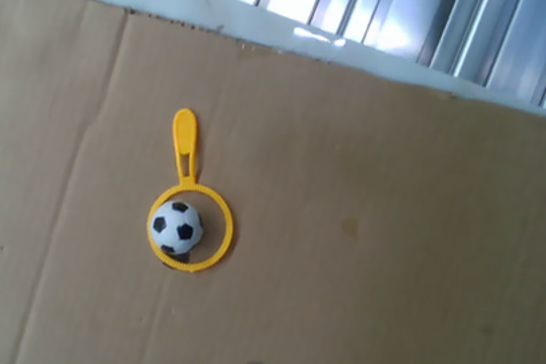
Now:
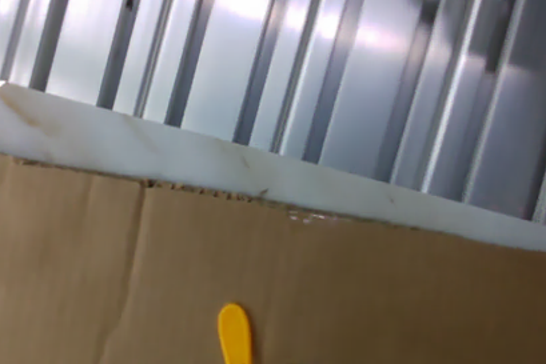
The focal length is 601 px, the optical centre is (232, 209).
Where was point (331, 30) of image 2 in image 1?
out of view
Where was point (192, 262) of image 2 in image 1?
[159, 74]
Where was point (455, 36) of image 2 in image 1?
out of view
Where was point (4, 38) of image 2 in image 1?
out of view
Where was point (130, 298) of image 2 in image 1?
[107, 98]
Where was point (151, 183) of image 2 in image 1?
[133, 11]
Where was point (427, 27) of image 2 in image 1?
out of view
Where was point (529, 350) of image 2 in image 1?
[409, 161]
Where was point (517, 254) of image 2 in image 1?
[408, 87]
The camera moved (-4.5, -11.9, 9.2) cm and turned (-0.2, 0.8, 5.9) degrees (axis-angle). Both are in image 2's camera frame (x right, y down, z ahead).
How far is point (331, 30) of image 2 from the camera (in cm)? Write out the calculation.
Match in image 1: out of view, so can't triangulate
Depth ≈ 33.1 cm
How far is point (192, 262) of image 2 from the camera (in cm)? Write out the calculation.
Match in image 1: (159, 74)
Lens distortion: small
With the camera's turn undone = (159, 74) rotated by (0.2, -0.8, -5.9) degrees = (137, 80)
Disparity in y = 80 - 262 = -182 px
Pixels from centre = 80 - 209 = -129 px
Depth = (focal length · move down - pixels from centre · move ahead) / disparity = (601 · (-11.9) - (-129) · 9.2) / (-182) = (-7151.9 - (-1186.8)) / (-182) = -5965.1 / (-182) = 32.8 cm
